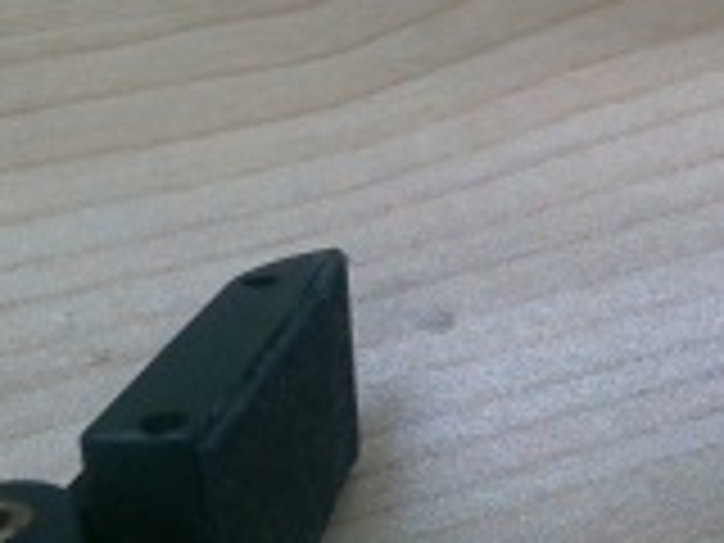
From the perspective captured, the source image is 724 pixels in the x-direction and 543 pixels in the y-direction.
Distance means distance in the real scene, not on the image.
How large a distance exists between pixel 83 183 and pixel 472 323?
53 millimetres

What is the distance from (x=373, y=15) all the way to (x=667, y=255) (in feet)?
0.179

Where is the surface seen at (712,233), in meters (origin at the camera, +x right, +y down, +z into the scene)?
(0.043, -0.005, 0.114)

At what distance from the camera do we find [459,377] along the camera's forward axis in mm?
111

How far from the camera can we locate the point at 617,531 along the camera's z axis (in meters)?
0.100

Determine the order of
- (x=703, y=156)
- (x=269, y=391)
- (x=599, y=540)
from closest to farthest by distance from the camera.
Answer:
(x=269, y=391), (x=599, y=540), (x=703, y=156)

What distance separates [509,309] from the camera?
114mm

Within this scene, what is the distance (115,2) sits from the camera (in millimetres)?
147

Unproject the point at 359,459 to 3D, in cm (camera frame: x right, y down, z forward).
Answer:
(0.0, 2.0, 10.9)

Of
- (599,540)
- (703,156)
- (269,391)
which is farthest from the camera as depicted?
(703,156)

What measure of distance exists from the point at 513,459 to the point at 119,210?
5.8cm

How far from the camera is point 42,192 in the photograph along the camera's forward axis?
0.436ft

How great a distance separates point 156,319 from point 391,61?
0.046 meters

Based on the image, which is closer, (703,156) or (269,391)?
(269,391)

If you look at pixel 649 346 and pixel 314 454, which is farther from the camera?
pixel 649 346

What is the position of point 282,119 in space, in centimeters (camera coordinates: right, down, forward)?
(-1.0, -2.0, 13.3)

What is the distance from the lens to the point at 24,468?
11.5 cm

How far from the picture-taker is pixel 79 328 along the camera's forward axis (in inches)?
4.82

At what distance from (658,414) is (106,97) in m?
0.083

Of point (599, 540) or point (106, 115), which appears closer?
point (599, 540)

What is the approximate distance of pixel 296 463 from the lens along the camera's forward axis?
3.20 inches

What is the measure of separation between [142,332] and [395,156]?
3.7 cm

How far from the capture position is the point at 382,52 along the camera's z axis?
5.34 inches
